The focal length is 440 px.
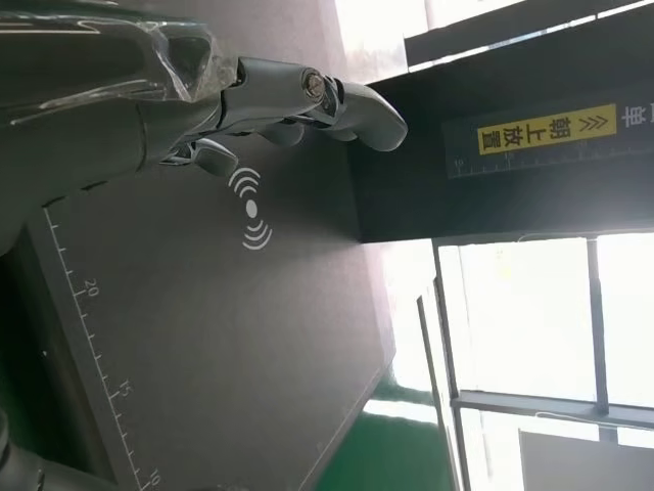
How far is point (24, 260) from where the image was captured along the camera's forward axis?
167 mm

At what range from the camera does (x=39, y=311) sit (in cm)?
17.1

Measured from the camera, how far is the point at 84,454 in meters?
0.186

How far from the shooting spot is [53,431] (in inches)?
7.15

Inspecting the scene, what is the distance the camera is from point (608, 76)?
1.115 ft

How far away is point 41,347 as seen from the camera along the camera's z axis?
17.3 centimetres

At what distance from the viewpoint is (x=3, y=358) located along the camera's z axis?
0.171m

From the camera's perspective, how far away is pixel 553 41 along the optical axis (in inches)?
13.71
